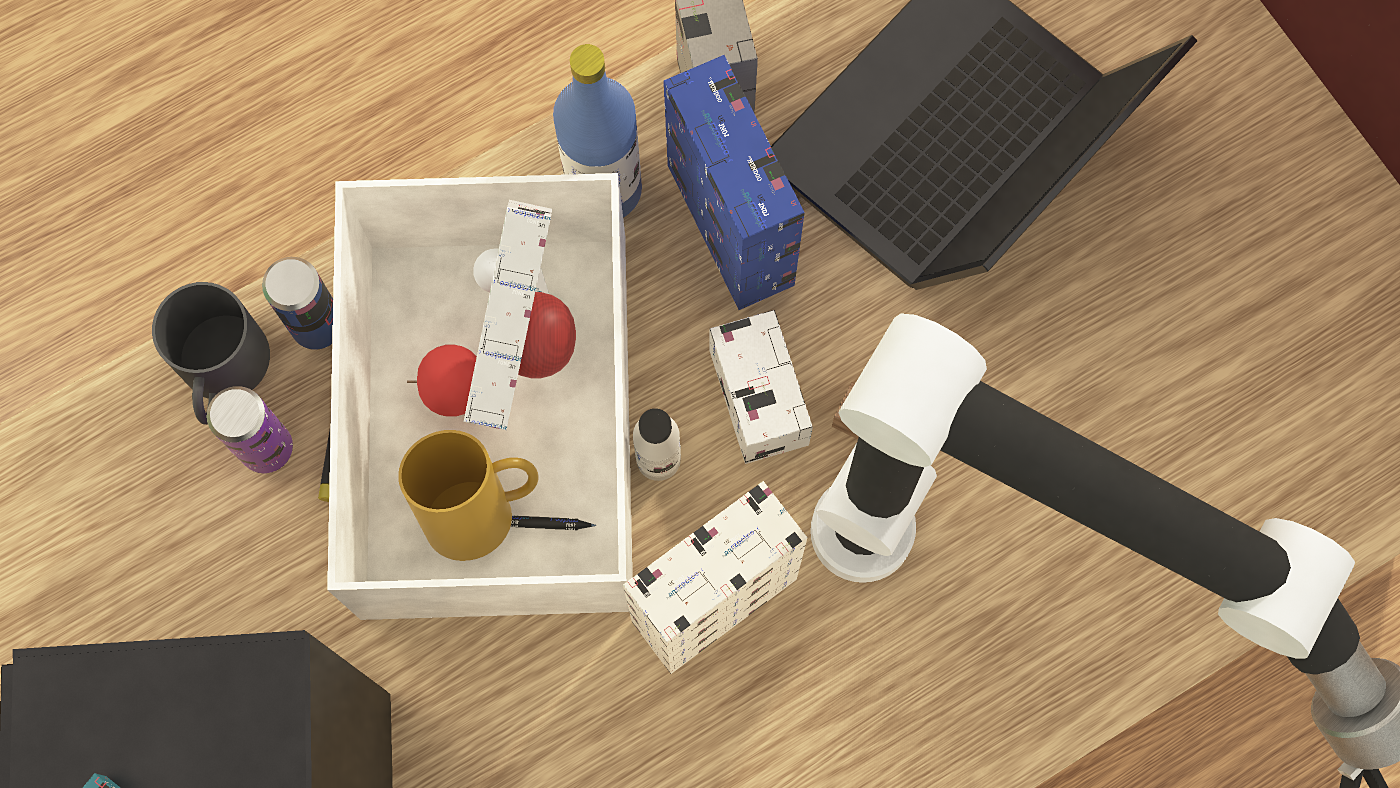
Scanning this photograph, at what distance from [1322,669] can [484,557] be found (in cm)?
77.8

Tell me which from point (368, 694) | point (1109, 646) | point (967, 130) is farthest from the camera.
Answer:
point (967, 130)

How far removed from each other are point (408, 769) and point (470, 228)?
0.522 meters

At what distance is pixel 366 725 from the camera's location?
1.697 m

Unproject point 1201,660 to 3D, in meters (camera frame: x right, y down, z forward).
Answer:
(0.475, 0.252, 1.850)

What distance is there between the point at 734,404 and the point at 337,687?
0.479m

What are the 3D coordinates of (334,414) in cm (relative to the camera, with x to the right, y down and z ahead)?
(-32.6, 1.8, 174.0)

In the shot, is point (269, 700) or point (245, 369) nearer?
point (269, 700)

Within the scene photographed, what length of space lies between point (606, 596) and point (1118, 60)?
0.776m

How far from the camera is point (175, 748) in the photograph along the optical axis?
4.742 ft

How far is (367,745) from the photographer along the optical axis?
169.5cm

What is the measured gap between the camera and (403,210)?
1858 millimetres

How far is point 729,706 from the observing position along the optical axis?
6.036ft

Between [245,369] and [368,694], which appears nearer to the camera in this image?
[368,694]

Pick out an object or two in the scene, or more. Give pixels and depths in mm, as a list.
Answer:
- marker (549, 523): 1872 mm
- box (716, 577): 1659 mm

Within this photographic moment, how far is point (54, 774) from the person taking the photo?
1.441 metres

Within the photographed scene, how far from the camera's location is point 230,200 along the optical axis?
262.8cm

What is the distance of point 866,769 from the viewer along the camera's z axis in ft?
5.985
